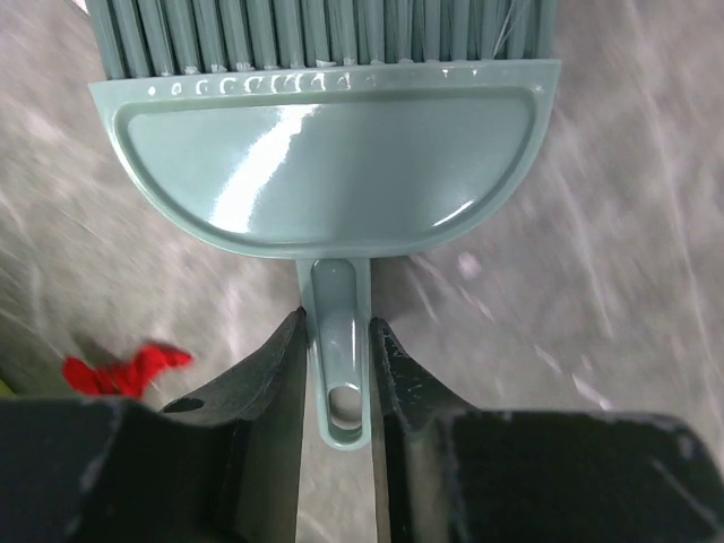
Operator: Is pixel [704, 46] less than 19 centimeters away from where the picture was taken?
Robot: yes
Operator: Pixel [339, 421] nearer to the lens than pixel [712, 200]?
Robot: no
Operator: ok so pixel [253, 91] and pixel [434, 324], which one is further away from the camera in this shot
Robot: pixel [434, 324]
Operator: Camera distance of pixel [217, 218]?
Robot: 13.6 centimeters
